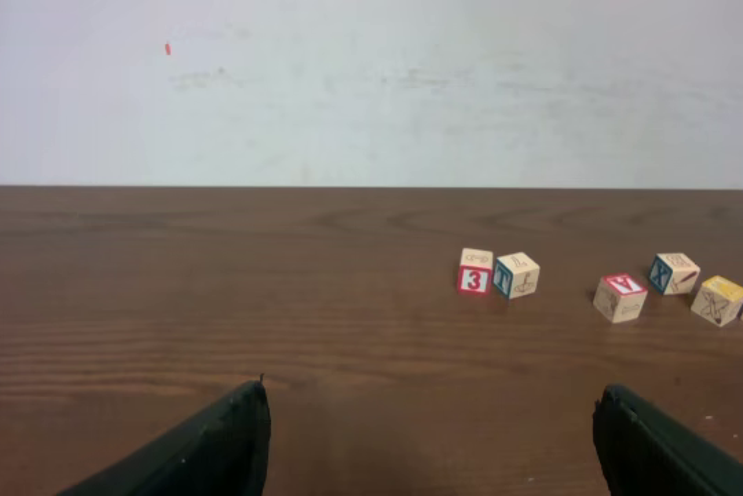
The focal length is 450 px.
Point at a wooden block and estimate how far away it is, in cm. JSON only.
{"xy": [673, 274], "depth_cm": 41.9}
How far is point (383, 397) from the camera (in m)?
0.306
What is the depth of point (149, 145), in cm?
54.5
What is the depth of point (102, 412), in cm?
28.1
